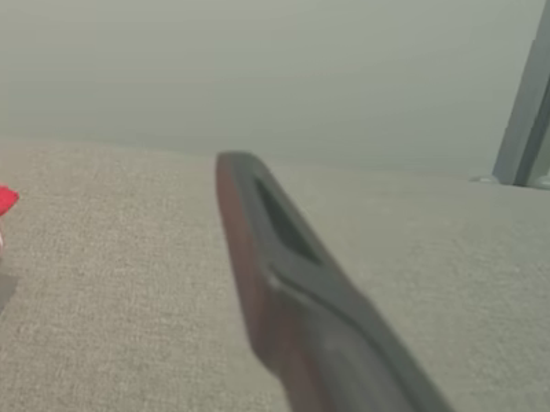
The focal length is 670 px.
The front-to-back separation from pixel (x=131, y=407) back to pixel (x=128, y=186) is 6.6 in.
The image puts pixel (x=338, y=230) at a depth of 16.7 in.
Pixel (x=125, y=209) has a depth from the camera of 16.2 in.
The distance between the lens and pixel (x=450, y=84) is 31.3 in.
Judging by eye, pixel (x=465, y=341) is 13.7 in from the camera.
